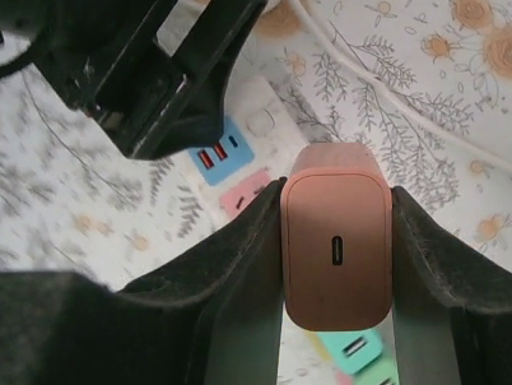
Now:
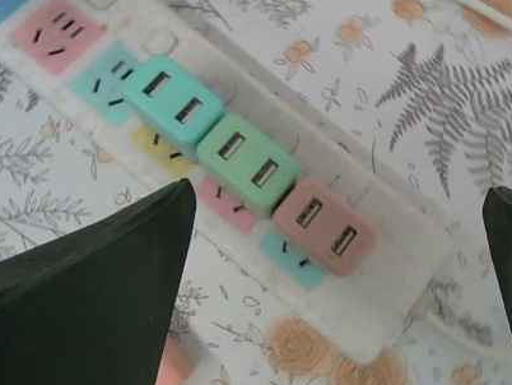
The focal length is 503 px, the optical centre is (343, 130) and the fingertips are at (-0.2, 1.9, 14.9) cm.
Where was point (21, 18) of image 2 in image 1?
[230, 185]
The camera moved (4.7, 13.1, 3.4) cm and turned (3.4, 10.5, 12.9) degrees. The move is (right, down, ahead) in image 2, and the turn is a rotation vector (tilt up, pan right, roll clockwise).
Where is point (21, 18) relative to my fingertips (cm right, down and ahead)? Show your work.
Match in image 1: (230, 185)
Lens distortion: small
Corrected for the turn = (230, 185) rotated by (-3.4, -10.5, -12.9) degrees = (147, 256)
Disparity in y = 256 - 18 = 238 px
Pixels from centre = 256 - 130 = 126 px
Depth = (focal length × move down - pixels from centre × move ahead) / disparity = (503 × 13.1 - 126 × 3.4) / 238 = (6589.3 - 428.4) / 238 = 6160.9 / 238 = 25.9 cm
Right of the camera ≈ -16.9 cm
Down from the camera ≈ -5.8 cm
Offset = (right, down, depth) - fingertips = (-16.9, -5.8, 25.9) - (-0.2, 1.9, 14.9) = (-16.7, -7.7, 11.0) cm
Between the fingers? no
